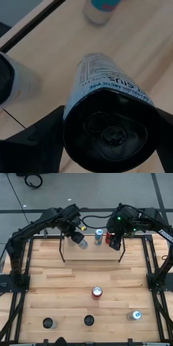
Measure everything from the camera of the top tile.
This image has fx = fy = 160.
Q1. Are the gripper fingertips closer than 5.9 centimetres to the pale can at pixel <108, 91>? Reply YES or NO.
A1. YES

